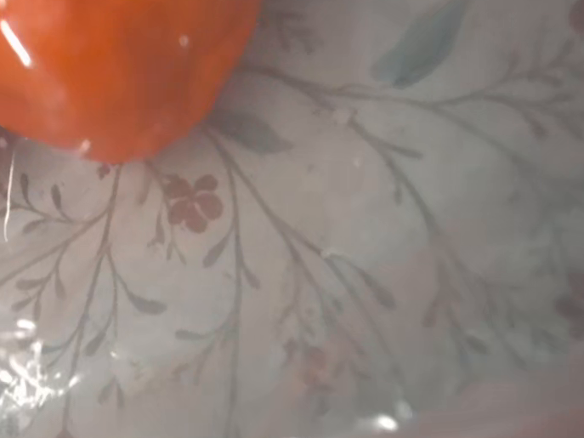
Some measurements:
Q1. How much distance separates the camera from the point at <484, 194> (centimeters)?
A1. 15.0 cm

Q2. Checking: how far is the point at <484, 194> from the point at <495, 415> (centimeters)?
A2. 4.6 cm

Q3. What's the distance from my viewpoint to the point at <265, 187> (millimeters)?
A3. 152 mm

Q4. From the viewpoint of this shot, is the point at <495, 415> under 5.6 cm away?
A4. Nope

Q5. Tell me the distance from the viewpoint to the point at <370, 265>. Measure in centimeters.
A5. 14.6 cm

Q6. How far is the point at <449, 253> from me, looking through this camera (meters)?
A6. 0.146 m

